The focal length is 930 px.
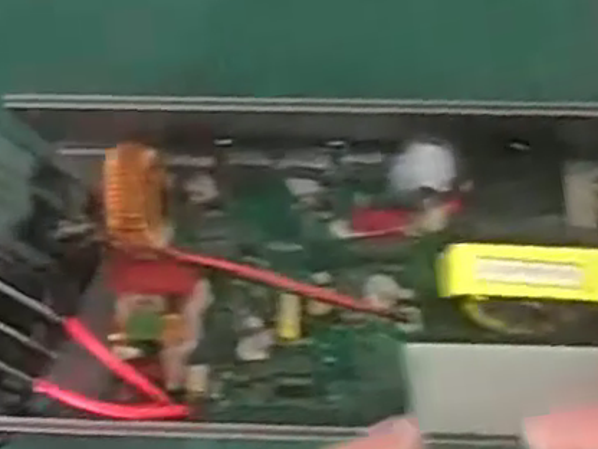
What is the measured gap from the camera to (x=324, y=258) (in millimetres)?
326

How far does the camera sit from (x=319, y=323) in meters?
0.32

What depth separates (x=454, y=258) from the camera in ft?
0.93

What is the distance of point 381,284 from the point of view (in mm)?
316

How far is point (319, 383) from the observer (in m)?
0.32

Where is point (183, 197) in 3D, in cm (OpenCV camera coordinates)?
(-4.0, -1.0, 32.0)

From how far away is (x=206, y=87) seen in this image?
35.1 centimetres

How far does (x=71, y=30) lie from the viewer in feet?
1.12

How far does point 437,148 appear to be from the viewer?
273 millimetres

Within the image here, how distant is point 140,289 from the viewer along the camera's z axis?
31.0 cm

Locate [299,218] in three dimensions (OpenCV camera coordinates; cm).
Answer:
(0.0, -0.3, 32.4)

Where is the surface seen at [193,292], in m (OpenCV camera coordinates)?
(-0.036, 0.023, 0.318)
